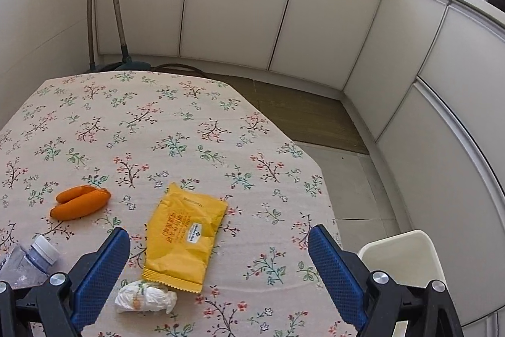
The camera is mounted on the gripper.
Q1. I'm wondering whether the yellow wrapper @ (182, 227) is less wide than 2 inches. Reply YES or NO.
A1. NO

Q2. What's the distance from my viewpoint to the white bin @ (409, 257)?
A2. 12.8 inches

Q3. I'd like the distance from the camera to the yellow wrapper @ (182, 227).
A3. 9.8 inches

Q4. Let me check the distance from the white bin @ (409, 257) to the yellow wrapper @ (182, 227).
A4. 17.2 inches

